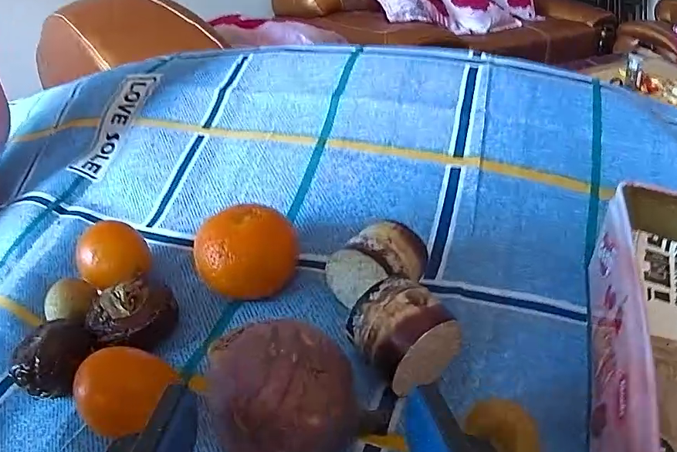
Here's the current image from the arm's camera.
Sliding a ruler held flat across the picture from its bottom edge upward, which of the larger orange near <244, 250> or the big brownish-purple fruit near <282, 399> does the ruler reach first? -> the big brownish-purple fruit
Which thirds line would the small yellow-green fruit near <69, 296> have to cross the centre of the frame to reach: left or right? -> right
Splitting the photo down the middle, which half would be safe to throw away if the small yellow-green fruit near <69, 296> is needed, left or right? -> right
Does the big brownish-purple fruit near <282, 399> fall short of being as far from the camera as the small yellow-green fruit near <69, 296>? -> yes
